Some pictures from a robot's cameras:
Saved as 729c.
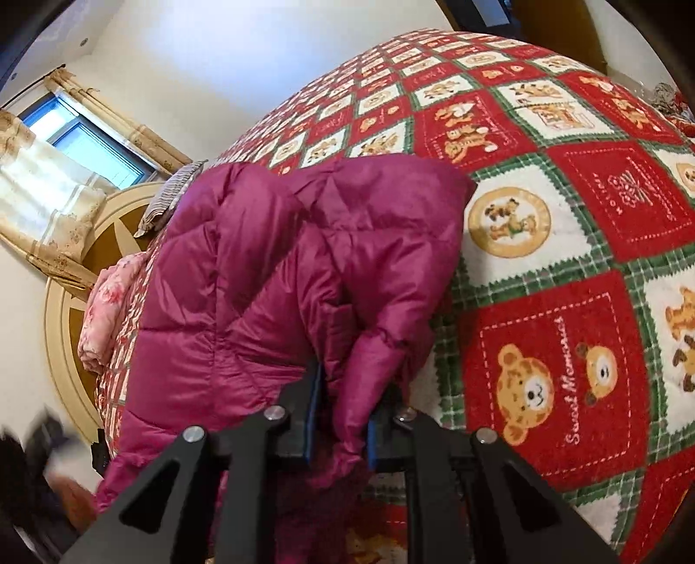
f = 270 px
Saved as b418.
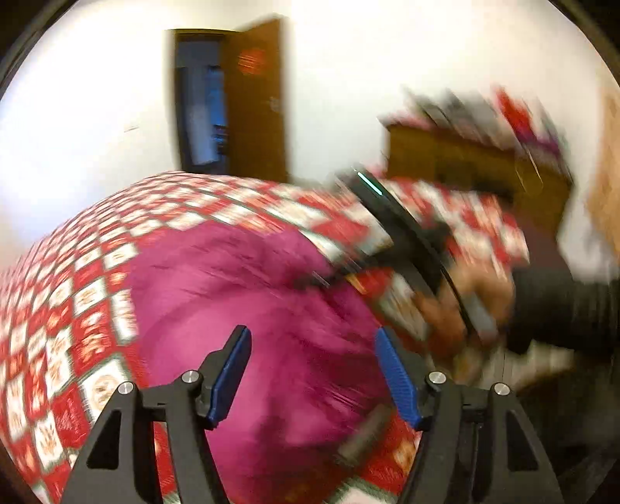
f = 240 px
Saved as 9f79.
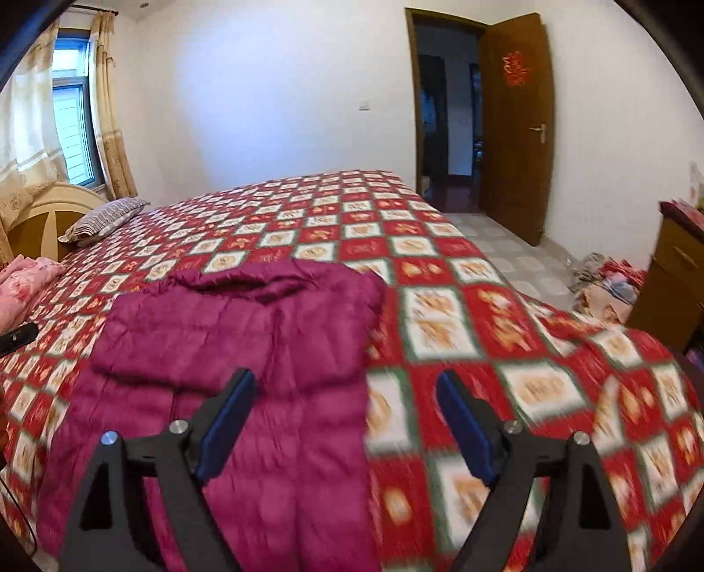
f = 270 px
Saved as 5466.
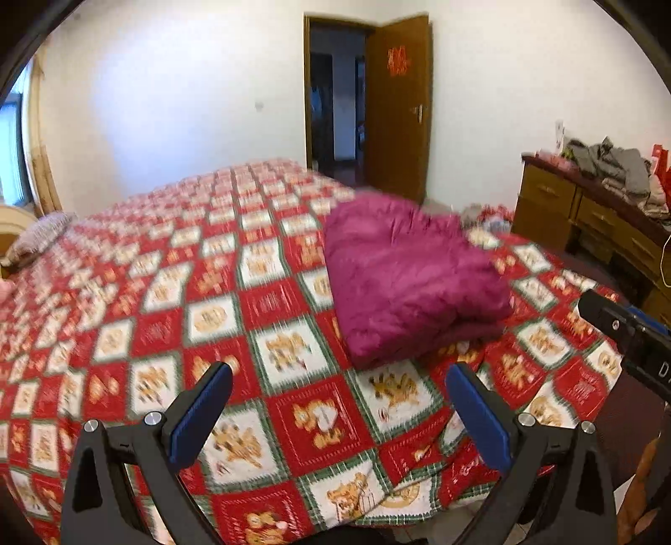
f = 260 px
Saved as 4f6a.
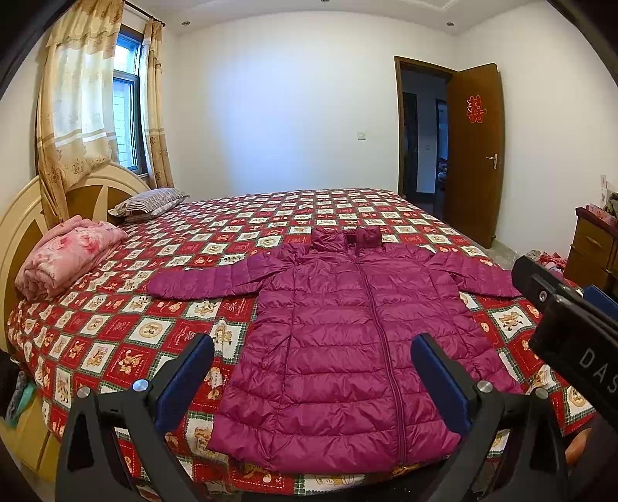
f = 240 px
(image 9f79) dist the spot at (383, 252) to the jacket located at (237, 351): 30.4 centimetres
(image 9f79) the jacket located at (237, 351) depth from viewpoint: 27.7 centimetres
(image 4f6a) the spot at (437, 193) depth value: 363.1 centimetres
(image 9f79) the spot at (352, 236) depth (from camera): 54.6 centimetres
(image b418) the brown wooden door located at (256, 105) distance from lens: 195.9 centimetres
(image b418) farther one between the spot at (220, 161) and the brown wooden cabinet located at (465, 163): the spot at (220, 161)
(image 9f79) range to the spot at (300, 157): 191.0 centimetres
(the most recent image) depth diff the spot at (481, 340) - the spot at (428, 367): 21.9 centimetres
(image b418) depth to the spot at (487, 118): 79.1 centimetres
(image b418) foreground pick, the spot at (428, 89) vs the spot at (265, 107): the spot at (428, 89)
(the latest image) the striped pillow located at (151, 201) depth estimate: 121.1 centimetres
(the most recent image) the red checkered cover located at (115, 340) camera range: 32.0 centimetres
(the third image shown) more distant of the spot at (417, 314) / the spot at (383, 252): the spot at (383, 252)
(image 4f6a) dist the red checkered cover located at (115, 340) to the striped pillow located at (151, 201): 122.6 centimetres
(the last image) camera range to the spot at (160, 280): 49.7 centimetres
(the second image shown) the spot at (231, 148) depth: 245.1 centimetres
